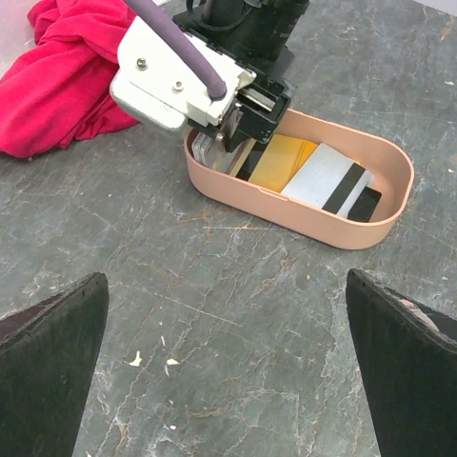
How far do I need to slide sideways to line up with the card holder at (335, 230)? Use a full sentence.
Answer:
Taken left-right from the claw, the card holder is located 0.083 m right.
